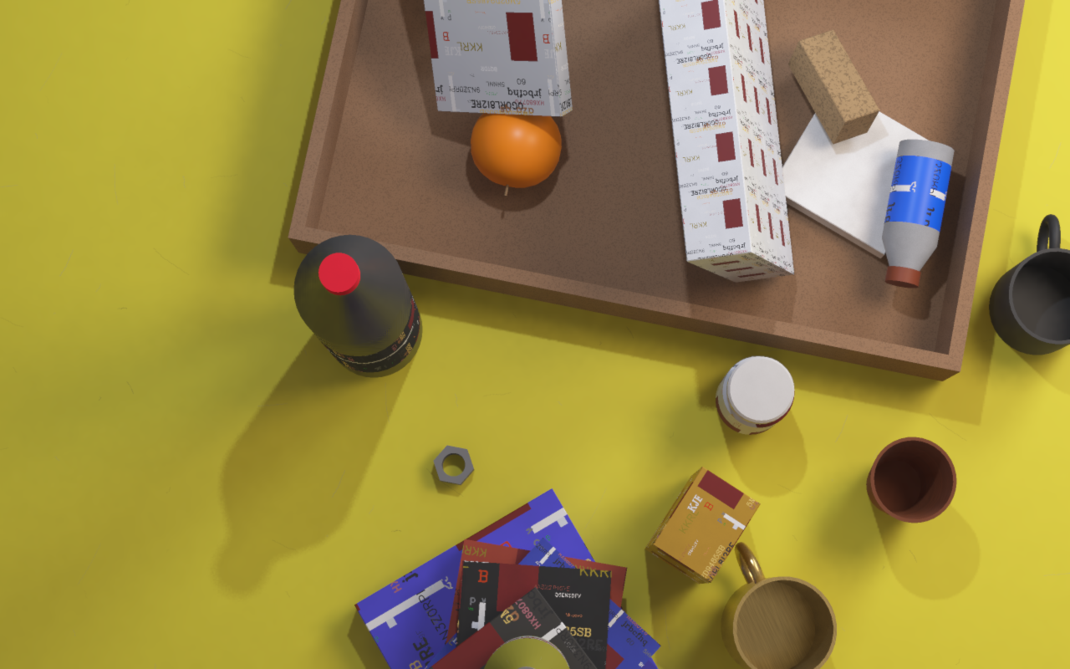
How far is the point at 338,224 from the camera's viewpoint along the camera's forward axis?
176.6 cm

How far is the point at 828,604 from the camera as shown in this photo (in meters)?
1.609

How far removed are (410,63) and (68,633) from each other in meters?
0.604

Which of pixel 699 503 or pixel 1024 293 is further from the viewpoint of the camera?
pixel 1024 293

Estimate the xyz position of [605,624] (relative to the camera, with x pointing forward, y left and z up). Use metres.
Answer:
(1.628, -0.060, -0.246)

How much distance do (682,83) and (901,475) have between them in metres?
0.423

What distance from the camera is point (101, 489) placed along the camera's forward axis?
173.7 centimetres

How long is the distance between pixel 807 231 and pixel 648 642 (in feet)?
1.341

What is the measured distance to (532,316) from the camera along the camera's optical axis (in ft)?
5.763

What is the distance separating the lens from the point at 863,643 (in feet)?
5.626

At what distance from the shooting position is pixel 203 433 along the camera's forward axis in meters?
1.743

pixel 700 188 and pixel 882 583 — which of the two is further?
pixel 882 583

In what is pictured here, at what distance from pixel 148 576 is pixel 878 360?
2.234 feet

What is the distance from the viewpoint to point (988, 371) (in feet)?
5.734

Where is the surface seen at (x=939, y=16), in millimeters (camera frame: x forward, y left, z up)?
(1790, -377, 297)

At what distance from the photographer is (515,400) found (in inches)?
68.74
